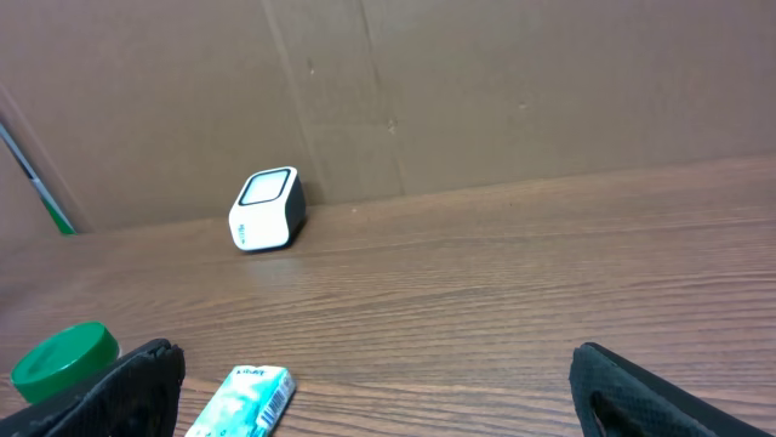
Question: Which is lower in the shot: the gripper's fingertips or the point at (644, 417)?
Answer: In the shot, the point at (644, 417) appears lower than the gripper's fingertips.

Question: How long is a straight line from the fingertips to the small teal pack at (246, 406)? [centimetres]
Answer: Distance is 25.0 centimetres.

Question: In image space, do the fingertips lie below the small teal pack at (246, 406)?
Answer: No.

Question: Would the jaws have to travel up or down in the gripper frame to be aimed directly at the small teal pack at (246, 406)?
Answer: Move the gripper down.

